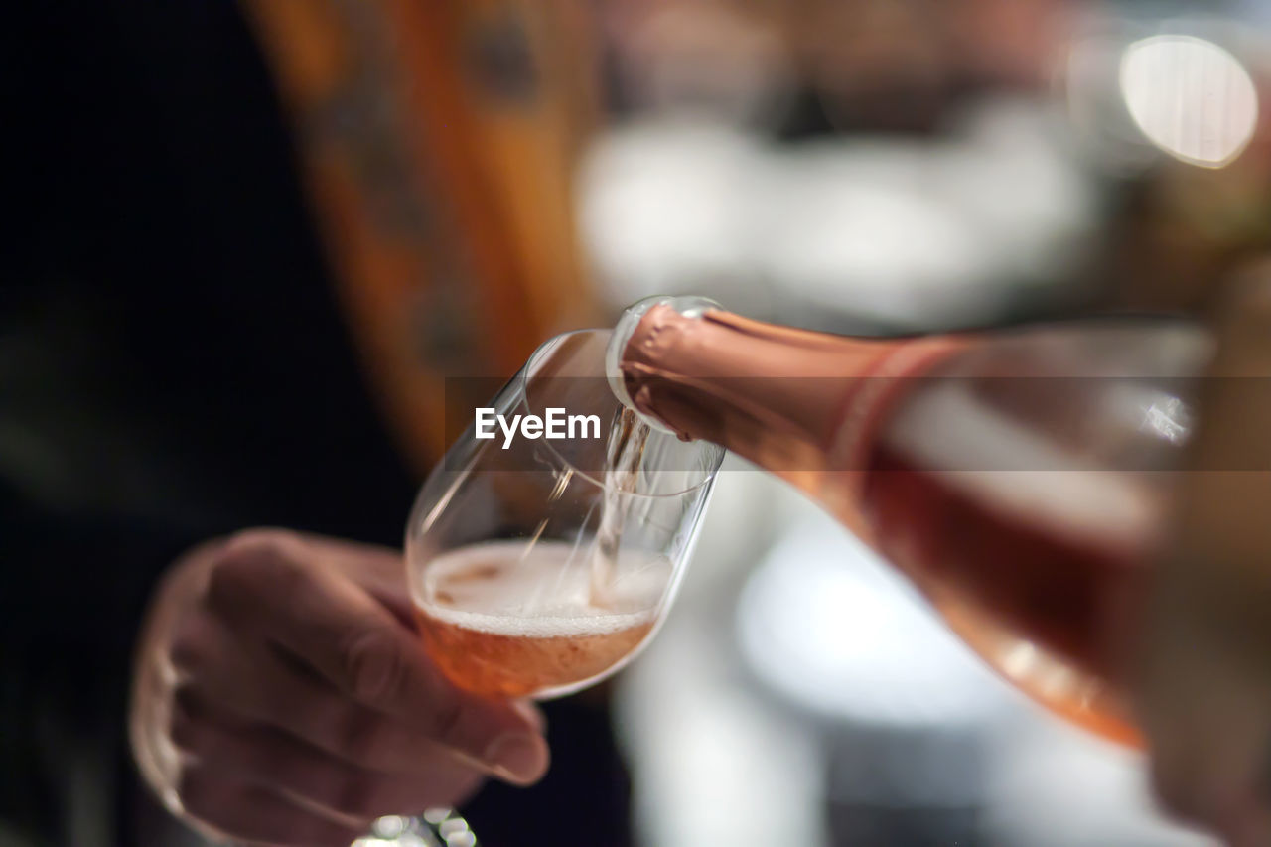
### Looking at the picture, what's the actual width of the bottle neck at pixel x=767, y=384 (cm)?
3.9 cm or so.

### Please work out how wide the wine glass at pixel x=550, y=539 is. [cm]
8.8 cm wide.

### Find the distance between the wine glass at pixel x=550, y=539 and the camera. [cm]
Roughly 54.9 cm from the viewpoint.

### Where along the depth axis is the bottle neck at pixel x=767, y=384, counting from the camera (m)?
Roughly 0.474 m.

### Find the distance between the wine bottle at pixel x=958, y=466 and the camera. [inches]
17.1 in, roughly.

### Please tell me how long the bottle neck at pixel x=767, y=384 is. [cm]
About 9.6 cm, I think.

